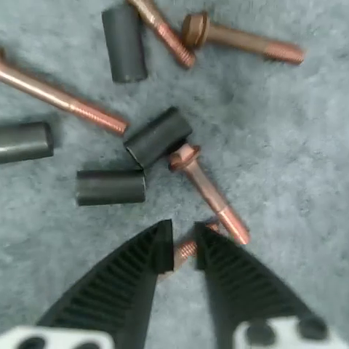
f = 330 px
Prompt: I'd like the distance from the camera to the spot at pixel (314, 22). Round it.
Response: 20 centimetres

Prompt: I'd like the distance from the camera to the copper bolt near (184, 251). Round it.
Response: 19 centimetres

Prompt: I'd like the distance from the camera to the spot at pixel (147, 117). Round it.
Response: 18 centimetres

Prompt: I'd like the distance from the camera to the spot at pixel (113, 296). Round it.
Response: 9 centimetres

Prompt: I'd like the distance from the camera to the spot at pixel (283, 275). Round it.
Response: 22 centimetres

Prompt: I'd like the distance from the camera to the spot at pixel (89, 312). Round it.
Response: 9 centimetres

